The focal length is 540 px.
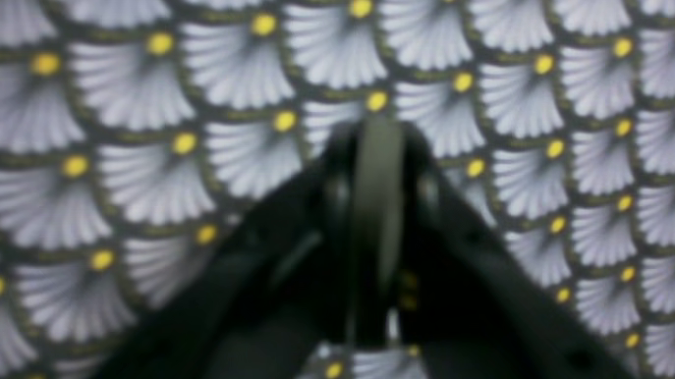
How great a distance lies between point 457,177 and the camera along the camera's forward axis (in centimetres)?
17.1

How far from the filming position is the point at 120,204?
154 mm

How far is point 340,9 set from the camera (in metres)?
0.157

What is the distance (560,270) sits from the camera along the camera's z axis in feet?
0.605

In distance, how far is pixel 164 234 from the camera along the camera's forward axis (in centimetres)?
15.8

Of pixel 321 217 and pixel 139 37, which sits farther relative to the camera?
pixel 139 37

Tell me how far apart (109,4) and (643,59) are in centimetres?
16.9

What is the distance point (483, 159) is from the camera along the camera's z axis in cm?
17.2

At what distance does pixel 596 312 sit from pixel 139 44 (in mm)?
177

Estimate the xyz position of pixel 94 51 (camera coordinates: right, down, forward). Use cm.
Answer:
(-6.5, -3.7, 14.7)

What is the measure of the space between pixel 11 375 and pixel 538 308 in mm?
150

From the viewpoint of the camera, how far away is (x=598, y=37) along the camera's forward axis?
173 millimetres

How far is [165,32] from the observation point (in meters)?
0.150

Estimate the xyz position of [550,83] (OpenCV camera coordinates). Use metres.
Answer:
(0.070, -0.035, 0.172)

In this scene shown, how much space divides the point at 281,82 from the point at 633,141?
0.123 m

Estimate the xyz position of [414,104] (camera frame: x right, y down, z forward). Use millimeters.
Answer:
(24, -26, 165)

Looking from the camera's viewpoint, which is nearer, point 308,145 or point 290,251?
point 290,251

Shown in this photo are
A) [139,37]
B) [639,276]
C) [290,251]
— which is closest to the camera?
[290,251]

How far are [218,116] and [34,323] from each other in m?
0.078

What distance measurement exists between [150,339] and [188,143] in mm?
97

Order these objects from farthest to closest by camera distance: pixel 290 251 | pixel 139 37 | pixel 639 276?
pixel 639 276
pixel 139 37
pixel 290 251

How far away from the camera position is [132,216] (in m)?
0.155

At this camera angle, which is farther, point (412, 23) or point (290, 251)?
point (412, 23)
